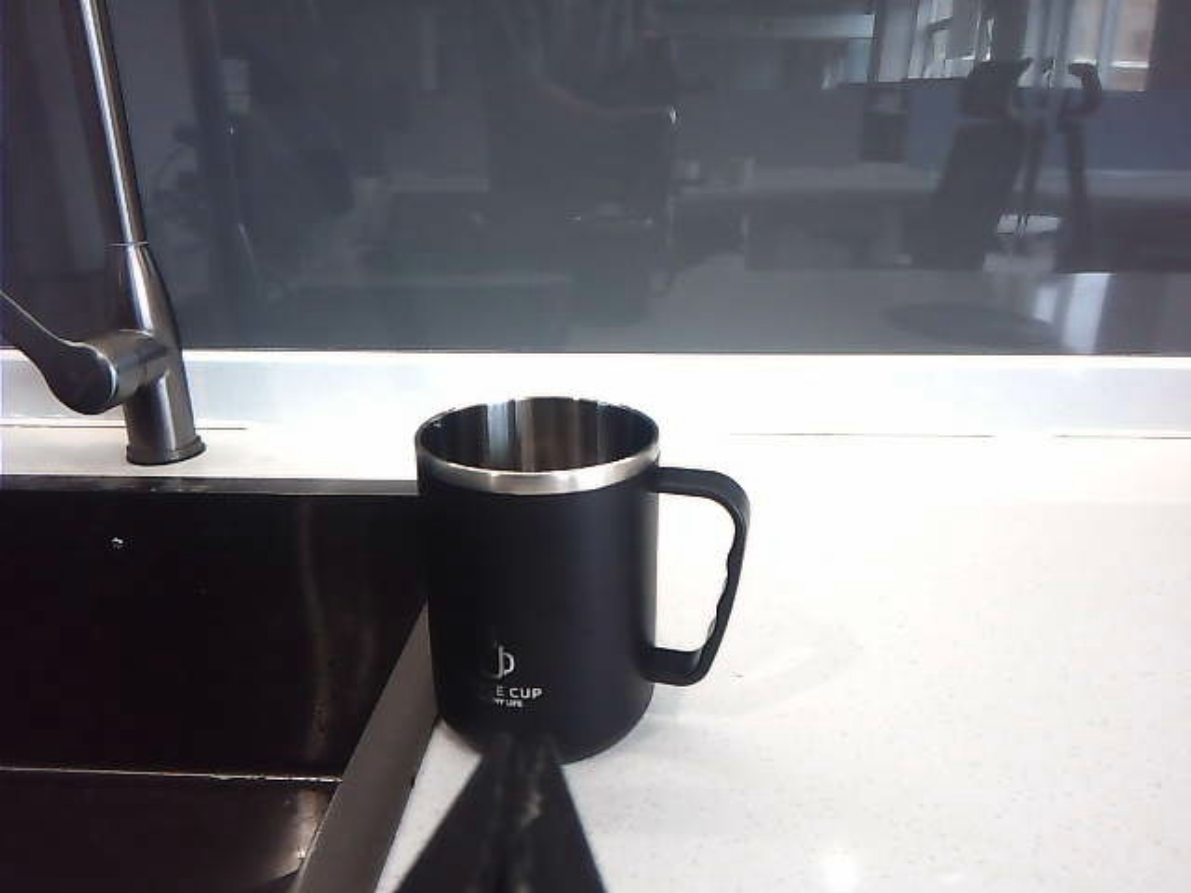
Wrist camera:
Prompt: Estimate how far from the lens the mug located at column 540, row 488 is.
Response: Around 26.0 centimeters

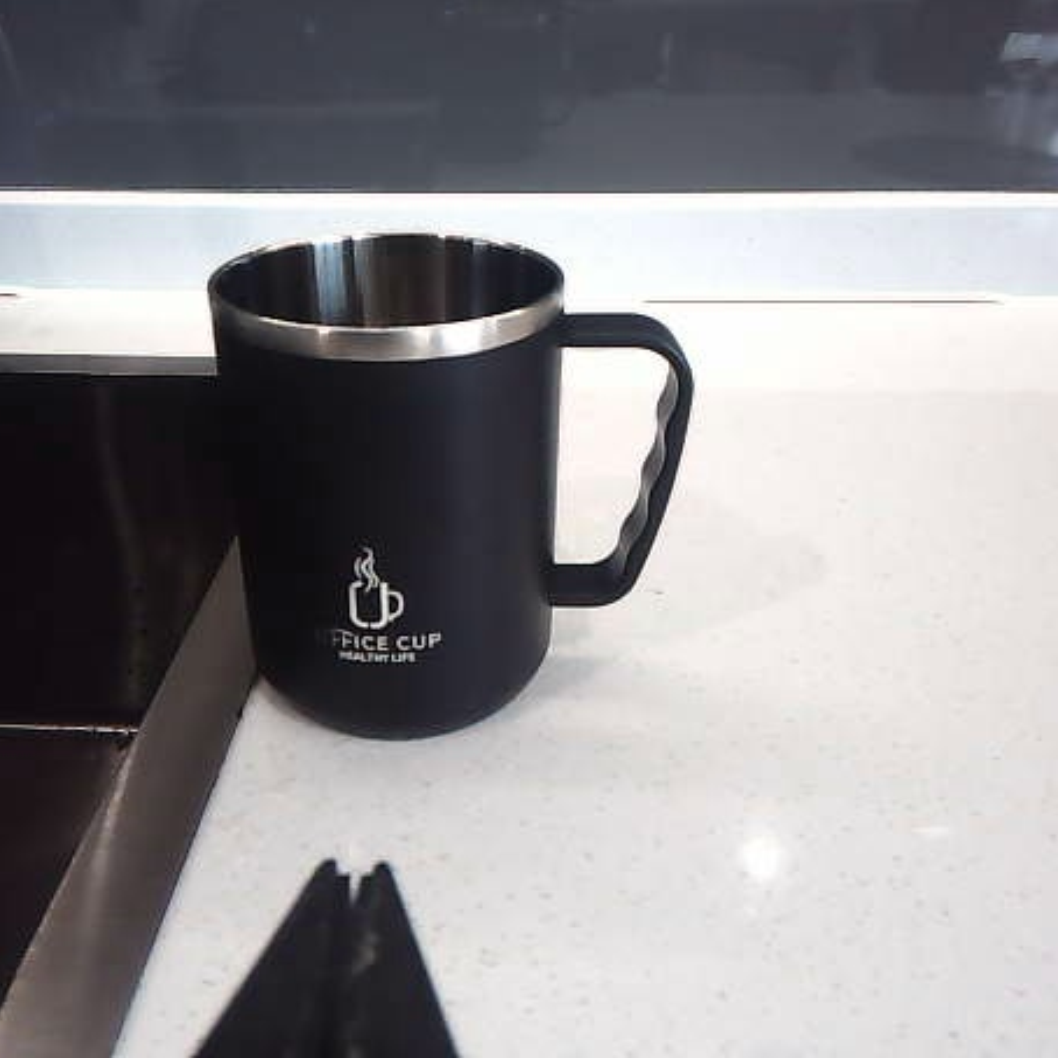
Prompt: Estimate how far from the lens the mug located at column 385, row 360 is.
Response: Around 22.7 centimeters

